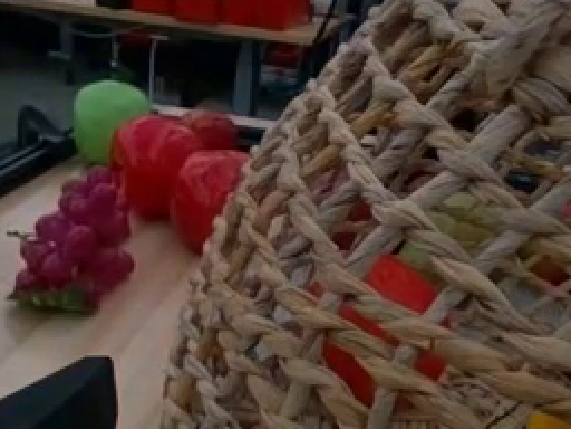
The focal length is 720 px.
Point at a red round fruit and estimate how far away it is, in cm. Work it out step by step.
Pixel: (208, 175)
Endpoints: (178, 232), (223, 149)
Apparent size = √((223 - 178)² + (232 - 149)²) = 94 px
Real size ≈ 7.1 cm
Depth = focal length · real size / apparent size = 720 · 7.1 / 94 = 54.4 cm
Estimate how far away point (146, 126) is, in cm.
59.1
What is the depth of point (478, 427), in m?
0.162
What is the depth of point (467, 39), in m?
0.169
